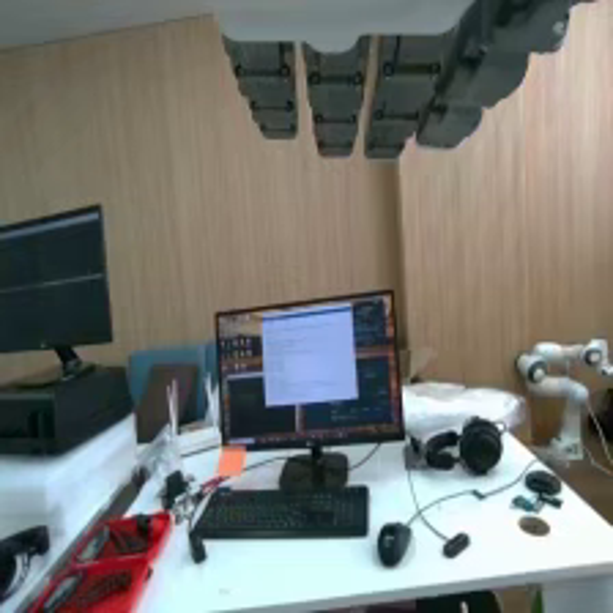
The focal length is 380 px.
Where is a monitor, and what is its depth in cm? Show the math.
Location: (321, 373)
Edge pixels: (219, 399), (397, 385)
Size in the image = sqrt((397 - 219)^2 + (399 - 385)^2) = 179 px
True size: about 52.1 cm
Distance = focal length * true size / size in the image = 380 * 52.1 / 179 = 110.6 cm
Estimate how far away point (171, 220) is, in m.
2.666
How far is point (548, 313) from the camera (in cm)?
256.5
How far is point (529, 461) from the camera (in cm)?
102.1
